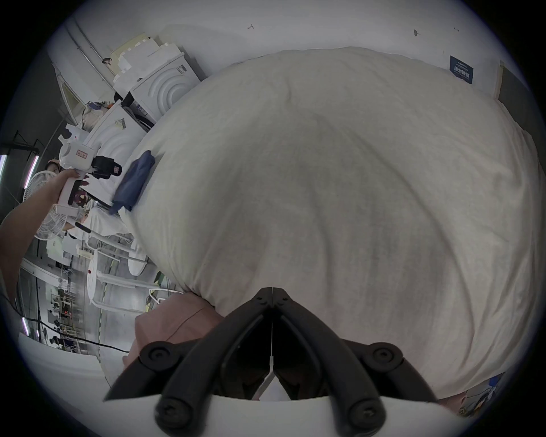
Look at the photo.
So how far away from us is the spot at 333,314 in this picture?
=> Roughly 0.125 meters.
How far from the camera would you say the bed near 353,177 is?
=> Roughly 0.167 meters.
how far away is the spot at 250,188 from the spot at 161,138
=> Roughly 0.543 meters.
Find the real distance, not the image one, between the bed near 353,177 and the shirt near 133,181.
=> Roughly 0.502 meters.
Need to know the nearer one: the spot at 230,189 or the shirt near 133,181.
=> The spot at 230,189.
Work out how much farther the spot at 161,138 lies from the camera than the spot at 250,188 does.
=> Roughly 0.263 meters.
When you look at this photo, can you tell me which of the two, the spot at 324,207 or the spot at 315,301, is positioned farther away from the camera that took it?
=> The spot at 324,207.
